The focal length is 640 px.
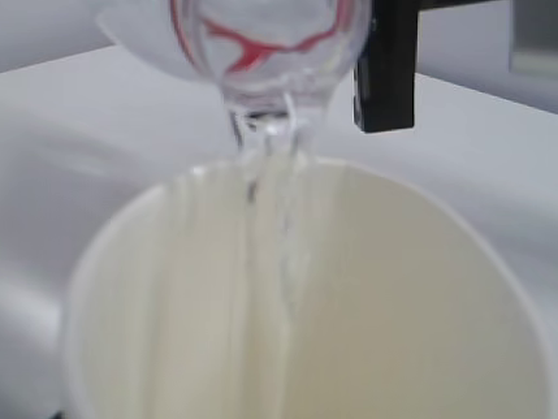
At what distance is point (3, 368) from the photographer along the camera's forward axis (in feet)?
0.719

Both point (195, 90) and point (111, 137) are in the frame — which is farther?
point (195, 90)

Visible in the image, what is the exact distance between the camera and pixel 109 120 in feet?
1.365

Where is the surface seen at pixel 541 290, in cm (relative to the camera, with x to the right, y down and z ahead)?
(13.0, 4.0, 31.9)

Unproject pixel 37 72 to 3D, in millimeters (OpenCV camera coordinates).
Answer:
(-176, -100, 469)

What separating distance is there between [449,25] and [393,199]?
0.569 metres

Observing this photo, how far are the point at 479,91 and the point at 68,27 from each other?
1.260 ft

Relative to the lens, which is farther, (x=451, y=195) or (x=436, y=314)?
(x=451, y=195)

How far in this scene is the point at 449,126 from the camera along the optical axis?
0.519 m

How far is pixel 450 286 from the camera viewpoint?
0.110m

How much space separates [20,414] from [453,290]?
0.155 metres

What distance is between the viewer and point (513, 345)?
95 mm

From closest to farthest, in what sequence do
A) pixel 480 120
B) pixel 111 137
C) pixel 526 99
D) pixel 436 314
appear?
pixel 436 314, pixel 111 137, pixel 480 120, pixel 526 99

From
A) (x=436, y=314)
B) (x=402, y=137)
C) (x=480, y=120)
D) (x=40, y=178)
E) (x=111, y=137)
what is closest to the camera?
(x=436, y=314)

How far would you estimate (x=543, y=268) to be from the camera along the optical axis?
339mm

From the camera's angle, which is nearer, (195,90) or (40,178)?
(40,178)

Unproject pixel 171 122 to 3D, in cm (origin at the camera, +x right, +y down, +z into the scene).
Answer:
(-7.2, -5.8, 42.9)

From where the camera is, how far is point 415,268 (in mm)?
116

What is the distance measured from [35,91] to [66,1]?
0.111 m

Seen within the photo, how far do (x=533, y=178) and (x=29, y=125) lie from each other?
1.101 feet

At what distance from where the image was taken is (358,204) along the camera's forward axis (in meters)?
0.121

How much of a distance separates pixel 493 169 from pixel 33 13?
0.356m

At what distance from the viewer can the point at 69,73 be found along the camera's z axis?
1.566 ft
